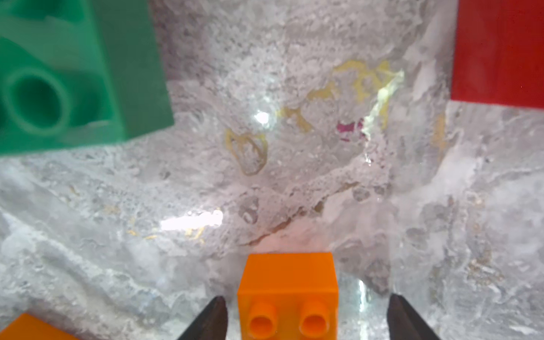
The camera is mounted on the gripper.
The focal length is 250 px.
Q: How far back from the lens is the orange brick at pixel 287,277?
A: That's 0.085 meters.
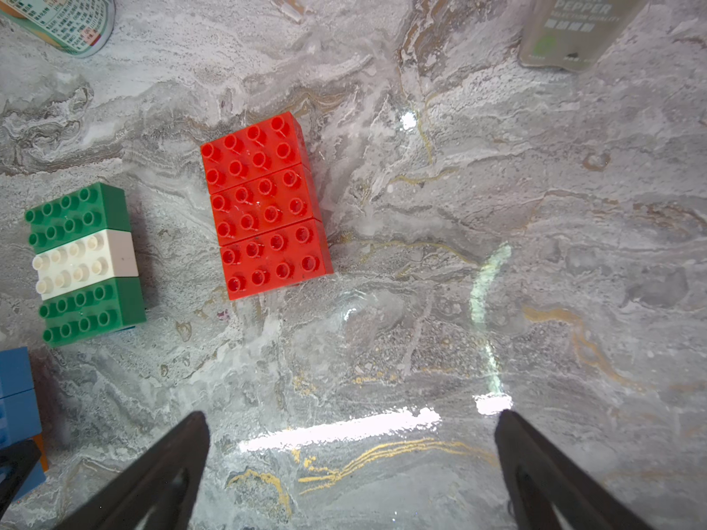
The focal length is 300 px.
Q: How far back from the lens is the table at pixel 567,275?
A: That's 0.185 meters.
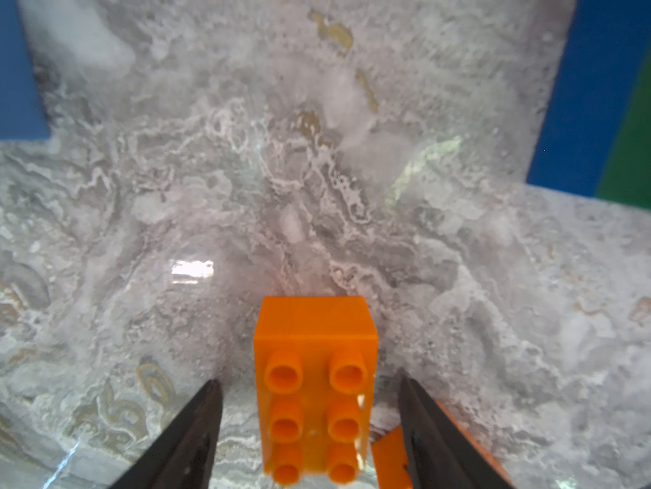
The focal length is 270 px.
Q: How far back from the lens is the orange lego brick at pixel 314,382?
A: That's 0.073 meters.
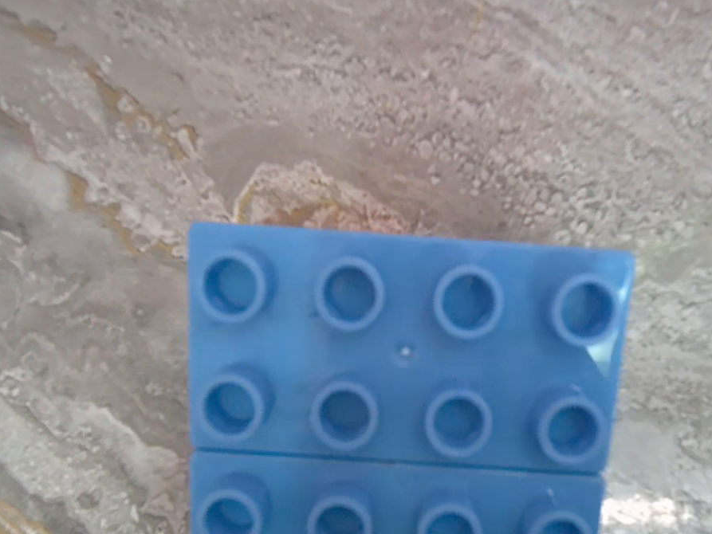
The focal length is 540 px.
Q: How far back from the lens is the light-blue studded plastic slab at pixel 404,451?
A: That's 0.074 meters.
